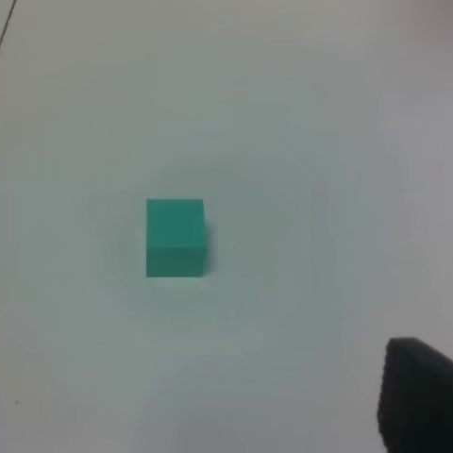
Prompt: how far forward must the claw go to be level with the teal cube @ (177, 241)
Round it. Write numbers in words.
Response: twenty-five centimetres

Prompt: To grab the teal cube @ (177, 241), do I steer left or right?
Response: right

